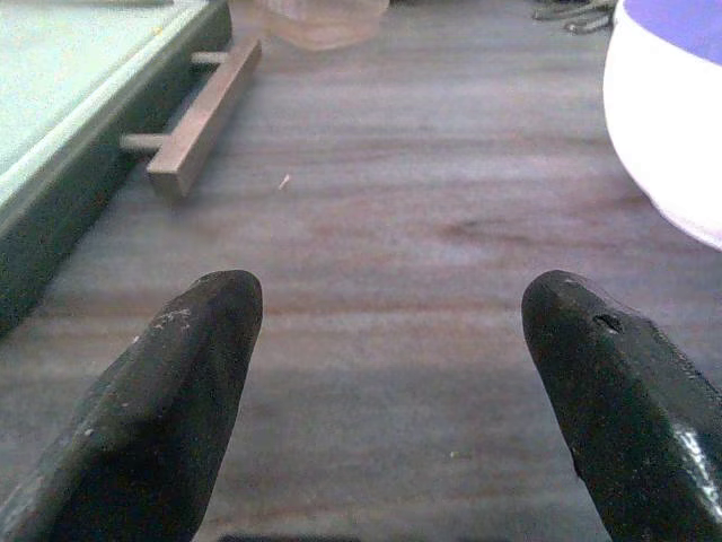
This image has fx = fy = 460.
Which is farther out, the spot at (433, 212) or the spot at (414, 510)? -> The spot at (433, 212)
Which is farther out, the spot at (187, 220) or the spot at (417, 475)? -> The spot at (187, 220)
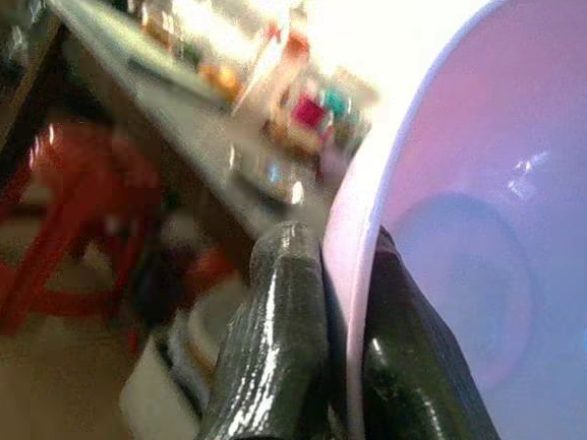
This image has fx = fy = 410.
Which is farther out, the spot at (480, 166) or the spot at (200, 186)? -> The spot at (200, 186)
Which is farther out, the spot at (165, 134) or the spot at (361, 156)? -> The spot at (165, 134)
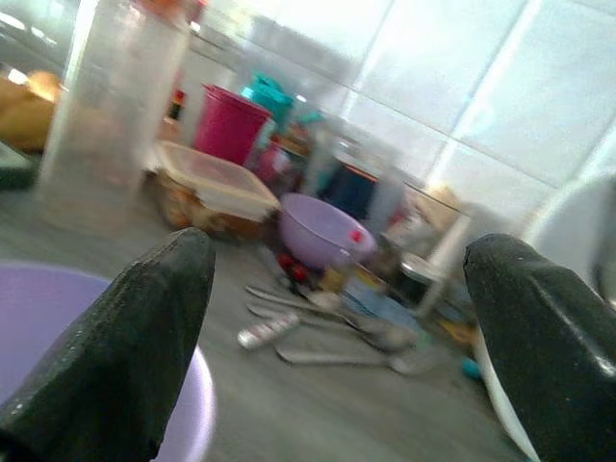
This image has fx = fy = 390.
Which is farther out, the spot at (243, 315) or the spot at (447, 272)? -> The spot at (447, 272)
Which is farther out, the spot at (609, 202) or the spot at (286, 175)? -> The spot at (286, 175)
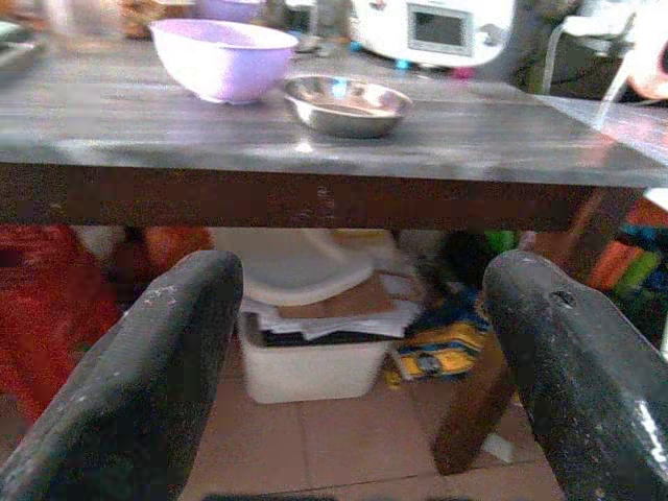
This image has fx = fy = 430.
Which is farther out, the spot at (277, 284) or the spot at (71, 29)? -> The spot at (277, 284)
Which is farther out, the spot at (30, 236) or the spot at (638, 256)? -> The spot at (638, 256)
